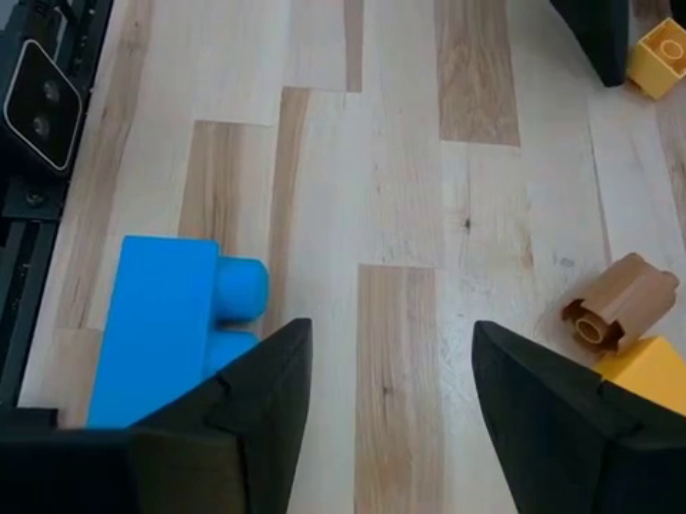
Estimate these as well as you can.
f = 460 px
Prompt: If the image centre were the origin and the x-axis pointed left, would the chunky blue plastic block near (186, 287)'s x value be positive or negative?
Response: positive

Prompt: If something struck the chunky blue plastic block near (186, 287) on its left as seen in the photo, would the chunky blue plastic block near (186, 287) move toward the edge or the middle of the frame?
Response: the middle

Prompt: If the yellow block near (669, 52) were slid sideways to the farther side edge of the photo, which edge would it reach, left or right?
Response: left

